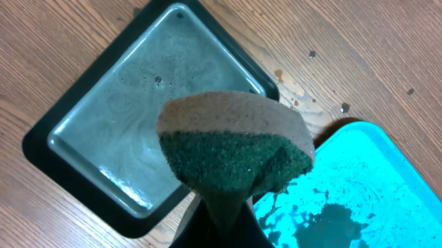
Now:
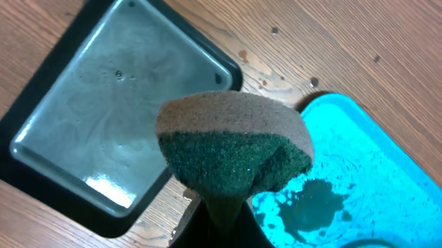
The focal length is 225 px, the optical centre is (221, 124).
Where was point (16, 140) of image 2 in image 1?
[54, 132]
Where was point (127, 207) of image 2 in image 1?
[148, 209]
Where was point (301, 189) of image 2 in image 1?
[319, 212]
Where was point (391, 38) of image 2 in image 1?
[428, 72]
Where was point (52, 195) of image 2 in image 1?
[80, 188]
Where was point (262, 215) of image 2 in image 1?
[278, 233]
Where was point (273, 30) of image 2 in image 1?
[310, 53]
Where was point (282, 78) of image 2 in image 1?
[314, 100]
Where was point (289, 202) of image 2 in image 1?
[306, 224]
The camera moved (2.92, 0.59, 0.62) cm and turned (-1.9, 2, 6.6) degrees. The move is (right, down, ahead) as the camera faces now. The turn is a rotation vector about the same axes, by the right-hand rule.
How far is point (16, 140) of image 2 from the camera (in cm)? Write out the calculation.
Same point in image 1: (54, 132)
Lens distortion: small
Without the rotation = (54, 132) rotated by (1.9, -2, -6.6) degrees = (44, 145)
Shift in x = 44 - 16 = 28 px
Pixels from centre = 44 - 221 = -177 px
Depth = (focal length * move right - pixels from centre * move ahead) / shift = (225 * 2.92 - (-177) * 0.62) / 28 = (657 - (-109.74)) / 28 = 766.74 / 28 = 27.4 cm
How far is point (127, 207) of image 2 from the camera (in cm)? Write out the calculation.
Same point in image 1: (148, 209)
Lens distortion: small
Without the rotation = (148, 209) rotated by (1.9, -2, -6.6) degrees = (150, 210)
Shift in x = 150 - 127 = 23 px
Pixels from centre = 150 - 221 = -71 px
Depth = (focal length * move right - pixels from centre * move ahead) / shift = (225 * 2.92 - (-71) * 0.62) / 23 = (657 - (-44.02)) / 23 = 701.02 / 23 = 30.5 cm
